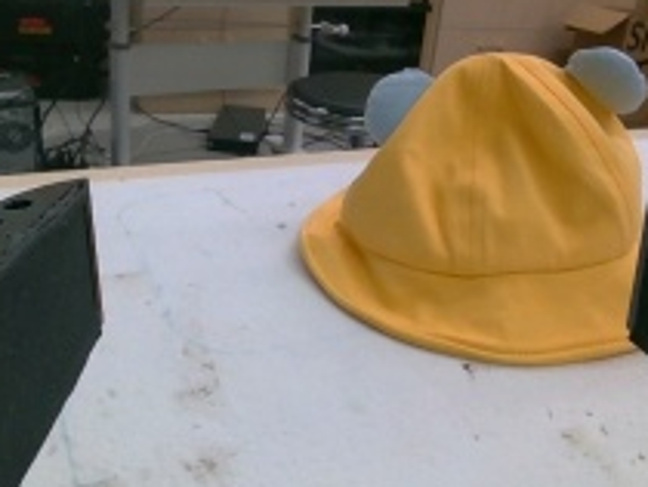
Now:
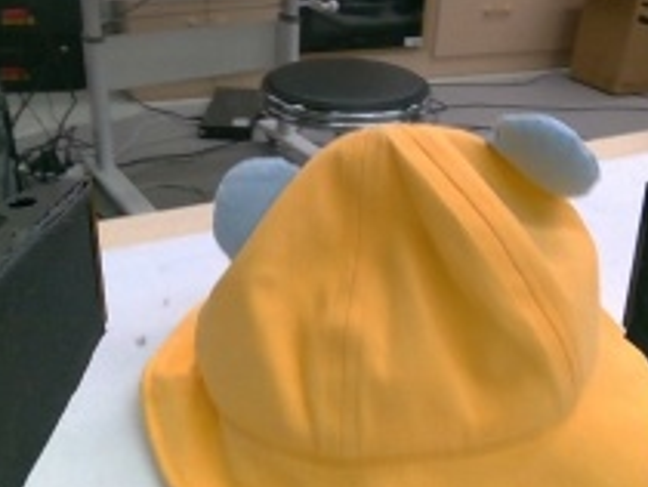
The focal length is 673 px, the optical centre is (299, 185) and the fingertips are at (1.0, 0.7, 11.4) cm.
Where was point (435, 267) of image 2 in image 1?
[533, 146]
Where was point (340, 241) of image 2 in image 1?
[462, 130]
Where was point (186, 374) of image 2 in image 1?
[334, 233]
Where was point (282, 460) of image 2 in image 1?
[424, 277]
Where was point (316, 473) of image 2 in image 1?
[451, 283]
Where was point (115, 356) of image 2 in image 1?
[262, 233]
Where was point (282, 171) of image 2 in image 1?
[422, 80]
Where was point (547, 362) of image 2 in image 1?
[616, 208]
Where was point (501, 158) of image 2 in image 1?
[576, 82]
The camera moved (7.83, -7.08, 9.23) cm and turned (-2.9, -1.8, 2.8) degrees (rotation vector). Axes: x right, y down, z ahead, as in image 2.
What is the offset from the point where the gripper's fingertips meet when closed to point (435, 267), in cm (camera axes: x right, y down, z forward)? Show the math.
Same point in image 1: (533, 146)
Lens distortion: small
Corrected for the turn = (533, 146) rotated by (2.9, 1.8, -2.8) degrees = (555, 99)
Disparity in y = 99 - 267 = -168 px
Pixels from centre = 99 - 185 = -86 px
Depth = (focal length * move down - pixels from centre * move ahead) / disparity = (673 * (-7.08) - (-86) * 9.23) / (-168) = (-4764.84 - (-793.78)) / (-168) = -3971.06 / (-168) = 23.6 cm
Right of the camera = (x - centre x) * depth / focal length = (435 - 299) * 23.6 / 673 = 4.8 cm
Down from the camera = (y - centre y) * depth / focal length = (267 - 185) * 23.6 / 673 = 2.9 cm
Offset = (right, down, depth) - fingertips = (4.8, 2.9, 23.6) - (1.0, 0.7, 11.4) = (3.8, 2.2, 12.2) cm
Is that point where the fingertips would close? no
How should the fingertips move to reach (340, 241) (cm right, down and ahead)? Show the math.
Same point in image 1: (462, 130)
Lens distortion: small
Corrected for the turn = (462, 130) rotated by (2.9, 1.8, -2.8) degrees = (482, 86)
Disparity in y = 86 - 241 = -155 px
Pixels from centre = 86 - 185 = -99 px
Depth = (focal length * move down - pixels from centre * move ahead) / disparity = (673 * (-7.08) - (-99) * 9.23) / (-155) = (-4764.84 - (-913.77)) / (-155) = -3851.07 / (-155) = 24.8 cm
Right of the camera = (x - centre x) * depth / focal length = (340 - 299) * 24.8 / 673 = 1.5 cm
Down from the camera = (y - centre y) * depth / focal length = (241 - 185) * 24.8 / 673 = 2.1 cm
Offset = (right, down, depth) - fingertips = (1.5, 2.1, 24.8) - (1.0, 0.7, 11.4) = (0.5, 1.4, 13.4) cm
Is that point where the fingertips would close? no
